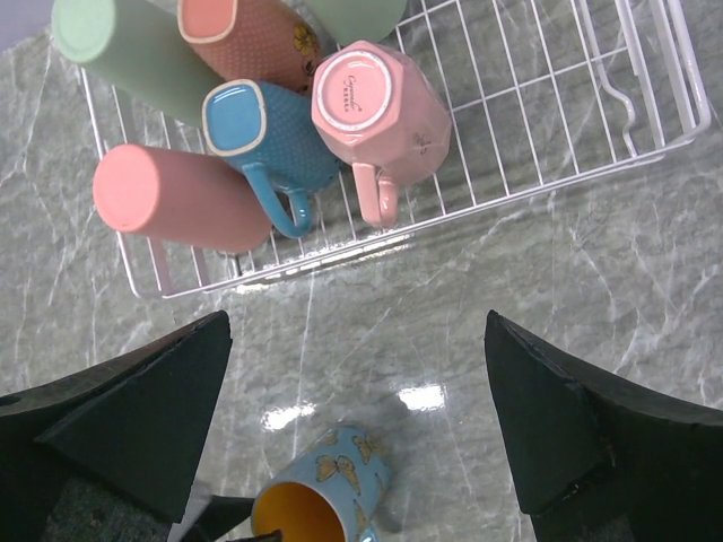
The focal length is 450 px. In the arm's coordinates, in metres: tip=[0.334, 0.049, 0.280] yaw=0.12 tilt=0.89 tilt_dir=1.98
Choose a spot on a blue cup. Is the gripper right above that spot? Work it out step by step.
Blue cup: pixel (260, 129)
Spot straight below the gripper: (465, 279)
Error right in the image ≈ -0.113 m
Error up in the image ≈ 0.106 m
Image right, in the arm's axes = (cos(yaw), sin(yaw)) = (cos(0.12), sin(0.12)) = (0.993, 0.120)
Image up, in the arm's axes = (-sin(yaw), cos(yaw)) = (-0.120, 0.993)
Move = error right × image right + error up × image up = -0.113 × (0.993, 0.120) + 0.106 × (-0.120, 0.993) = (-0.125, 0.092) m
New position = tip + move = (0.334, 0.049) + (-0.125, 0.092) = (0.209, 0.141) m
Distance to move = √((-0.125)² + 0.092²) = 0.155 m
Lined up (within 0.02 m)? 0.155 ≥ 0.02, so no
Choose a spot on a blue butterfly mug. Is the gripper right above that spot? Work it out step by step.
Blue butterfly mug: pixel (337, 497)
Spot straight below the gripper: (465, 279)
Error right in the image ≈ -0.080 m
Error up in the image ≈ -0.162 m
Image right, in the arm's axes = (cos(yaw), sin(yaw)) = (cos(0.12), sin(0.12)) = (0.993, 0.120)
Image up, in the arm's axes = (-sin(yaw), cos(yaw)) = (-0.120, 0.993)
Move = error right × image right + error up × image up = -0.080 × (0.993, 0.120) + (-0.162) × (-0.120, 0.993) = (-0.060, -0.170) m
New position = tip + move = (0.334, 0.049) + (-0.060, -0.170) = (0.274, -0.121) m
Distance to move = √((-0.060)² + (-0.170)²) = 0.180 m
Lined up (within 0.02 m)? 0.180 ≥ 0.02, so no
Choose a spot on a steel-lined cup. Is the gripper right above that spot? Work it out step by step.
Steel-lined cup: pixel (186, 198)
Spot straight below the gripper: (465, 279)
Error right in the image ≈ -0.172 m
Error up in the image ≈ 0.063 m
Image right, in the arm's axes = (cos(yaw), sin(yaw)) = (cos(0.12), sin(0.12)) = (0.993, 0.120)
Image up, in the arm's axes = (-sin(yaw), cos(yaw)) = (-0.120, 0.993)
Move = error right × image right + error up × image up = -0.172 × (0.993, 0.120) + 0.063 × (-0.120, 0.993) = (-0.178, 0.042) m
New position = tip + move = (0.334, 0.049) + (-0.178, 0.042) = (0.156, 0.091) m
Distance to move = √((-0.178)² + 0.042²) = 0.183 m
Lined up (within 0.02 m)? 0.183 ≥ 0.02, so no
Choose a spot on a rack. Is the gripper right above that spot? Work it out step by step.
Rack: pixel (566, 93)
Spot straight below the gripper: (465, 279)
Error right in the image ≈ 0.084 m
Error up in the image ≈ 0.159 m
Image right, in the arm's axes = (cos(yaw), sin(yaw)) = (cos(0.12), sin(0.12)) = (0.993, 0.120)
Image up, in the arm's axes = (-sin(yaw), cos(yaw)) = (-0.120, 0.993)
Move = error right × image right + error up × image up = 0.084 × (0.993, 0.120) + 0.159 × (-0.120, 0.993) = (0.064, 0.168) m
New position = tip + move = (0.334, 0.049) + (0.064, 0.168) = (0.398, 0.217) m
Distance to move = √(0.064² + 0.168²) = 0.180 m
Lined up (within 0.02 m)? 0.180 ≥ 0.02, so no
